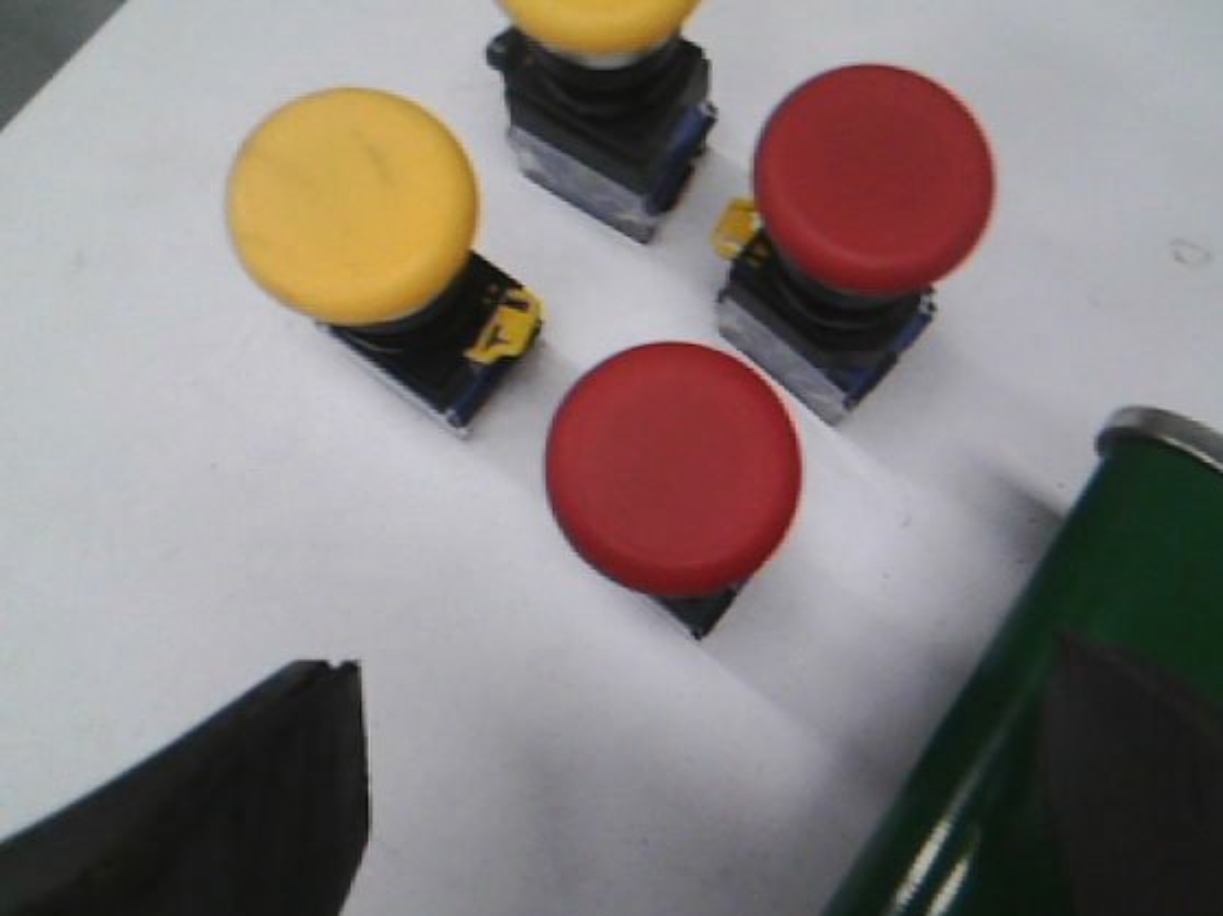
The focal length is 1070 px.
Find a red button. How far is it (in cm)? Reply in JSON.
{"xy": [673, 472], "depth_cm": 15.8}
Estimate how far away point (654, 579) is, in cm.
15.6
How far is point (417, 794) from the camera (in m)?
0.219
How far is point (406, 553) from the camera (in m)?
0.230
